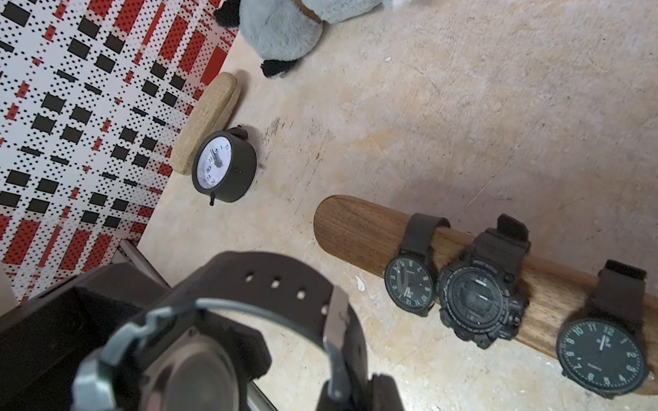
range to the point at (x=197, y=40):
621 millimetres
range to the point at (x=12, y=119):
489 millimetres
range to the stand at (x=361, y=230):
281 millimetres
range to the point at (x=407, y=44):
407 millimetres
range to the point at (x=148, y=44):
571 millimetres
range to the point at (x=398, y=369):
323 millimetres
